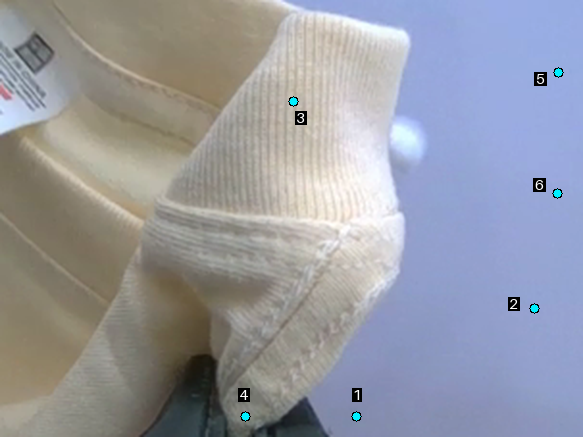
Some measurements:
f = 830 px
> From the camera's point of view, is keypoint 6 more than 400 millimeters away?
yes
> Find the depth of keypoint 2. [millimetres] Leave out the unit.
674
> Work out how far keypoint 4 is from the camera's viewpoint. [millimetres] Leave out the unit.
113
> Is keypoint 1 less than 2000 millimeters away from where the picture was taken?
yes
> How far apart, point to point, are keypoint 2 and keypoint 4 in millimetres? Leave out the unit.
598
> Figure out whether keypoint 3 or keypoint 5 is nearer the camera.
keypoint 3
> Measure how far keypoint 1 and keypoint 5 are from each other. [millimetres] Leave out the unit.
343
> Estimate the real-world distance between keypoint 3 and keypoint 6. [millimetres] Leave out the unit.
576
